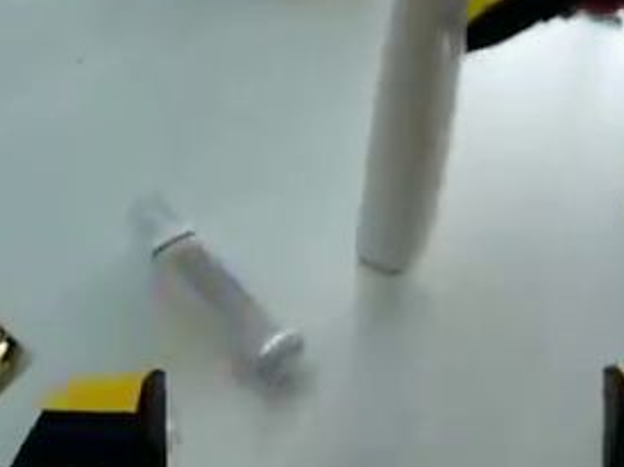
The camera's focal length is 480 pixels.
How far does point (164,293) lie from the point of view of this shot? (in centimetres) Reply in plain English. -> Point (164,293) sits 24.0 centimeters from the camera.
How far does point (452,180) lie from the point of view of this shot? (in centimetres) Reply in plain English. -> Point (452,180) sits 32.1 centimeters from the camera.
How far does the tall white tube near (411,87) lie from the point of view of this shot? (in centimetres) Reply in plain English. -> The tall white tube near (411,87) sits 18.9 centimeters from the camera.
How far does point (620,3) lie from the point of view of this shot? (in centimetres) Reply in plain English. -> Point (620,3) sits 17.9 centimeters from the camera.
How far does point (543,270) lie from the point of view of this shot? (in centimetres) Reply in plain English. -> Point (543,270) sits 25.7 centimeters from the camera.
How far does point (332,429) lie from the point of view of this shot? (in centimetres) Reply in plain English. -> Point (332,429) sits 19.0 centimeters from the camera.
Camera-to-point (498,159) range? (in centimetres) Reply in plain English. -> The z-distance from the camera to point (498,159) is 34.1 centimeters.
